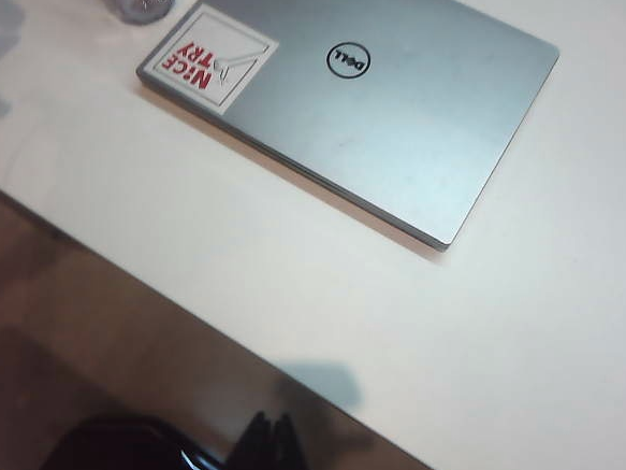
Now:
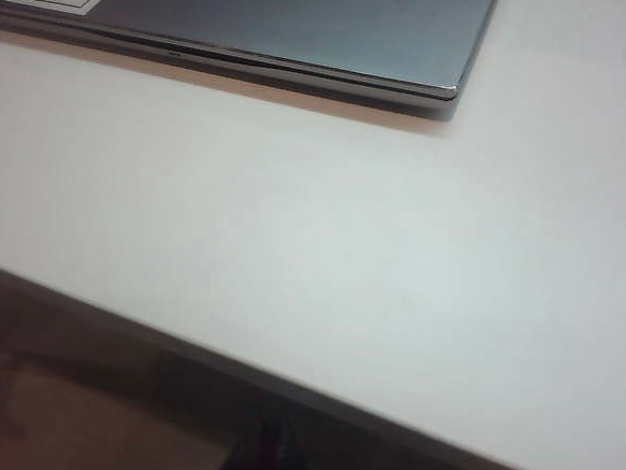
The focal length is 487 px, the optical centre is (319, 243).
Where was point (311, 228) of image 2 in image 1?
[348, 312]
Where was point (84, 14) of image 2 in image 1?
[221, 114]
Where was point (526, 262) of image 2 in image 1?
[458, 360]
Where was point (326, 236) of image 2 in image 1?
[356, 319]
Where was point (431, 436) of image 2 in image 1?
[387, 441]
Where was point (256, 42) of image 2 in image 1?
[334, 172]
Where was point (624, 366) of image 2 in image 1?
[486, 426]
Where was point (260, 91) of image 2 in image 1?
[330, 199]
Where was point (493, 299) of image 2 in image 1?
[435, 378]
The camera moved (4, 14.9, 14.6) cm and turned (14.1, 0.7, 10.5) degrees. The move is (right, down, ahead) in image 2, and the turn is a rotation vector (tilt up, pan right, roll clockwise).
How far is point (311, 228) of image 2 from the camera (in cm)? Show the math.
In image 1: (348, 312)
Lens distortion: small
Without the rotation = (348, 312) rotated by (-14.1, -0.7, -10.5) degrees = (368, 434)
Parallax in y = 434 - 228 = 206 px
Pixels from centre = 434 - 243 = 191 px
Depth = (focal length * move down - pixels from centre * move ahead) / parallax = (487 * 14.9 - 191 * 14.6) / 206 = (7256.3 - 2788.6) / 206 = 4467.7 / 206 = 21.7 cm
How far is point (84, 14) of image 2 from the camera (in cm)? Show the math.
In image 1: (221, 114)
Lens distortion: small
Without the rotation = (221, 114) rotated by (-14.1, -0.7, -10.5) degrees = (207, 256)
Parallax in y = 256 - 14 = 242 px
Pixels from centre = 256 - 243 = 13 px
Depth = (focal length * move down - pixels from centre * move ahead) / parallax = (487 * 14.9 - 13 * 14.6) / 242 = (7256.3 - 189.8) / 242 = 7066.5 / 242 = 29.2 cm
